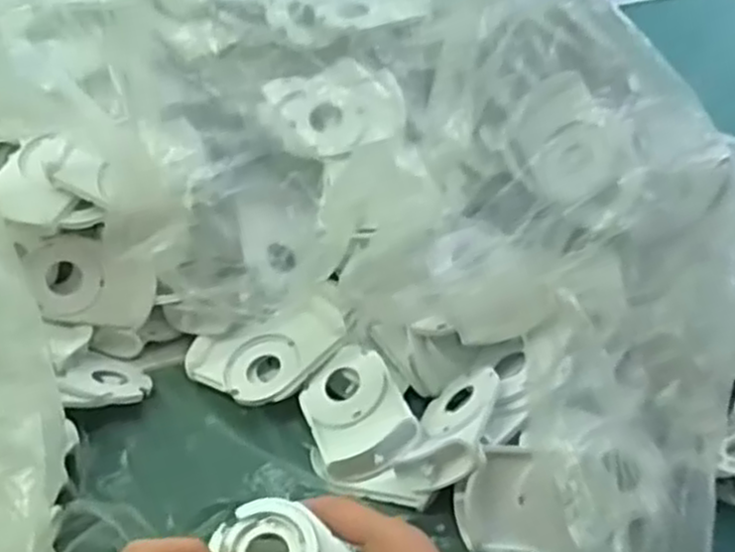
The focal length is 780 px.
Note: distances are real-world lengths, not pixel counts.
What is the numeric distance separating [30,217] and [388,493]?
28.3 cm

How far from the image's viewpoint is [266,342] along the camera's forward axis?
52.1 cm

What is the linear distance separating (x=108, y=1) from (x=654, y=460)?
46.6cm

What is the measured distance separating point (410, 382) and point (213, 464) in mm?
134

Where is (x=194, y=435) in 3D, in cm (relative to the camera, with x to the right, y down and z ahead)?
(-10.6, 9.8, 48.3)

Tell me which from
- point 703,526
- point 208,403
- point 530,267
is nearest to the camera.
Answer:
point 703,526

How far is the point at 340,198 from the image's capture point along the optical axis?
18.97 inches

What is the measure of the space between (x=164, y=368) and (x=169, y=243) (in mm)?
112

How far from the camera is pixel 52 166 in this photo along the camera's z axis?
0.51 m

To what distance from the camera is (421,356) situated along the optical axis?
49.6cm

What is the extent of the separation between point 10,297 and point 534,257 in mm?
302

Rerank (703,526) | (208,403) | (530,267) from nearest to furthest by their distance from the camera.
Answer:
1. (703,526)
2. (530,267)
3. (208,403)

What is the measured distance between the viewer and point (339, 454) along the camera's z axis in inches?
18.09

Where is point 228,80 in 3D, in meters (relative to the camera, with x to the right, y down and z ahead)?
(-0.097, -0.136, 0.547)

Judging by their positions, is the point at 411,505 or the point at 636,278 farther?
the point at 636,278

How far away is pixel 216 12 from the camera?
21.97 inches

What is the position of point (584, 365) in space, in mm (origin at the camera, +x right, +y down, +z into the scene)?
(123, 51, 442)

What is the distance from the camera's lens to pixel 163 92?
542 mm

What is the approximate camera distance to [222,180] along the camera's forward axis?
56.7cm

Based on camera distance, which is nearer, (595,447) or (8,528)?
(8,528)

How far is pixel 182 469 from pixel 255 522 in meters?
0.10

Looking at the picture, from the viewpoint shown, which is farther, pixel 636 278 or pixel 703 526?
pixel 636 278

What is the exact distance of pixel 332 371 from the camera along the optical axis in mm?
498
